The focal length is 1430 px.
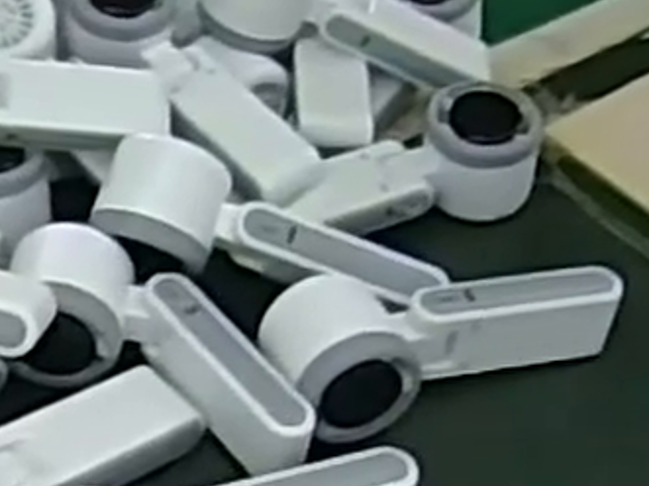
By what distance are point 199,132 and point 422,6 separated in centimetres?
19.4

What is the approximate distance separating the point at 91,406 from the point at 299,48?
0.851ft

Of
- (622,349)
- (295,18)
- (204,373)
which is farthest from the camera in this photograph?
(295,18)

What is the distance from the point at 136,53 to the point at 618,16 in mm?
317

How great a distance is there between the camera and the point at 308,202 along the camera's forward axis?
0.715 m

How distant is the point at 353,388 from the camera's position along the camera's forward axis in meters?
0.624

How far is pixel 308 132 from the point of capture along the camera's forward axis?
0.740 metres

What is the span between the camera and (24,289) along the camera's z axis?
1.945 ft

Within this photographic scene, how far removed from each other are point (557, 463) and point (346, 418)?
0.340 feet

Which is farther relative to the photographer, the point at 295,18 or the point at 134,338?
the point at 295,18

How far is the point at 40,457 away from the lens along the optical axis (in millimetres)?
571

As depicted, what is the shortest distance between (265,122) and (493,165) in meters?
0.116

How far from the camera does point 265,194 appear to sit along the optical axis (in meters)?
0.705

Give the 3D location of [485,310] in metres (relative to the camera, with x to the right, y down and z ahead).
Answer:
(0.070, 0.029, 0.641)

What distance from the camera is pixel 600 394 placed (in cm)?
68.5

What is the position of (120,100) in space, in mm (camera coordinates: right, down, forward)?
(-100, -70, 694)

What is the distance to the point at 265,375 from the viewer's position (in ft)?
2.000

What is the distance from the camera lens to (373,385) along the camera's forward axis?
2.059ft

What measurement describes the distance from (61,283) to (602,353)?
254mm

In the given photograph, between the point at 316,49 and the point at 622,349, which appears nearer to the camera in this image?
the point at 622,349

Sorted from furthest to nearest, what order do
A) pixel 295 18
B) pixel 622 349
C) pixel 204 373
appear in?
1. pixel 295 18
2. pixel 622 349
3. pixel 204 373

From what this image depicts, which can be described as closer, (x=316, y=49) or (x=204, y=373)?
(x=204, y=373)

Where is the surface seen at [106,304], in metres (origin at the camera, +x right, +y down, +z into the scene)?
(-0.096, 0.027, 0.629)
